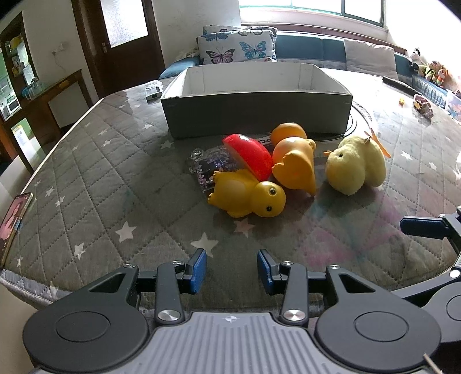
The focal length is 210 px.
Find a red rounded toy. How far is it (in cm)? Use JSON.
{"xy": [244, 148], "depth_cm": 19.4}
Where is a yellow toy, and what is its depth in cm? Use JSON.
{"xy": [239, 194], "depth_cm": 19.0}
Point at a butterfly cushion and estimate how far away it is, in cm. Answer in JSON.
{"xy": [236, 46], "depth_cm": 132.6}
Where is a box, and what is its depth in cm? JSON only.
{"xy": [219, 99], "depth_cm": 26.2}
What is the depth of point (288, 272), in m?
0.093
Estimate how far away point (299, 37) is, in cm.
141.1
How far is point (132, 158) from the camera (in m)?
0.301
